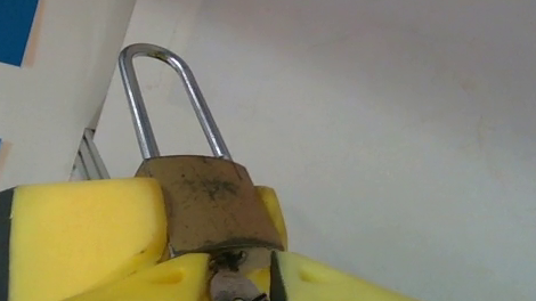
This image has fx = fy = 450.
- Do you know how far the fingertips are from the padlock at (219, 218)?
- ~13 mm.
